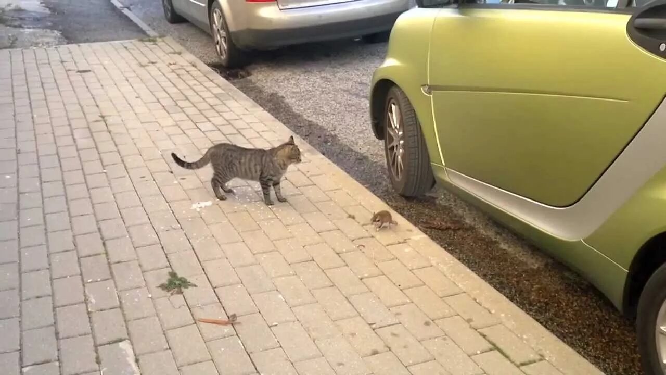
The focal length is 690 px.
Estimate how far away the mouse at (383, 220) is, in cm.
466.8
